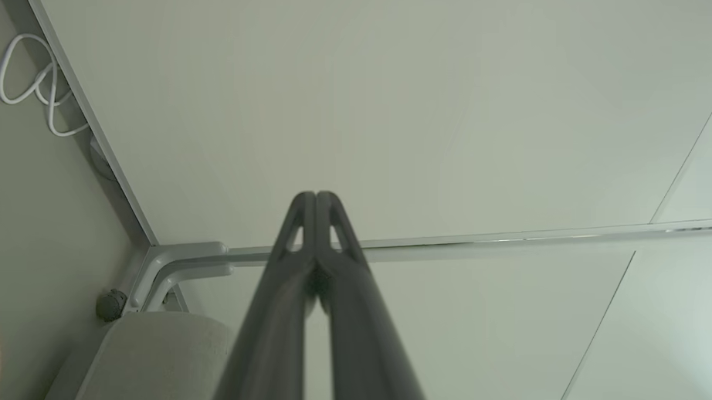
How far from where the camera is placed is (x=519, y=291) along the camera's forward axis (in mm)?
1041

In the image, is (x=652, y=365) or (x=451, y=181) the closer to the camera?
(x=451, y=181)

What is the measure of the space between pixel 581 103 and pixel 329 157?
19.24 inches

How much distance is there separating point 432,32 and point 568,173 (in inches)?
17.47

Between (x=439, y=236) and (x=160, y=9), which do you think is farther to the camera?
(x=439, y=236)

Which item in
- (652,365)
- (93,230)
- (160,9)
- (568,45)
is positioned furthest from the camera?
(652,365)

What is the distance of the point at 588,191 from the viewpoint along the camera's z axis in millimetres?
867

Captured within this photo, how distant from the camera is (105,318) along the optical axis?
2.533 feet

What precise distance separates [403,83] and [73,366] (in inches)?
29.63

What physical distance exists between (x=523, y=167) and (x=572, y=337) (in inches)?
26.89

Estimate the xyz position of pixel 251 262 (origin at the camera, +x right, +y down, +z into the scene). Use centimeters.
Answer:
(-26.2, 15.8, 94.0)

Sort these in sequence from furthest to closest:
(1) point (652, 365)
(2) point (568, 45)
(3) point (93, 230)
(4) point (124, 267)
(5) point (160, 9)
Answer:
(1) point (652, 365)
(4) point (124, 267)
(3) point (93, 230)
(2) point (568, 45)
(5) point (160, 9)

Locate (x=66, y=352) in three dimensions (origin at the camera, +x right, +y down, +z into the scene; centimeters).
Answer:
(-53.7, 28.7, 66.4)

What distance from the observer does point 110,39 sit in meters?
0.576

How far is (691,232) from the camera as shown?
91.4cm

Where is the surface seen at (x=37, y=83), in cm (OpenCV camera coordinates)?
(-57.7, -21.1, 61.5)

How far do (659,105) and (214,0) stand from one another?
0.838 meters

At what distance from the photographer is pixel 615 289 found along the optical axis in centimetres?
105.4

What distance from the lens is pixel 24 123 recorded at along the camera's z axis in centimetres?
59.1

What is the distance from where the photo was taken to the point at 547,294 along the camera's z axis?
105.3 cm

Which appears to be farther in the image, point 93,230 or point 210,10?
point 93,230

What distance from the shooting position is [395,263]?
949 mm

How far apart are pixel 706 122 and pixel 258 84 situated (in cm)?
87.8
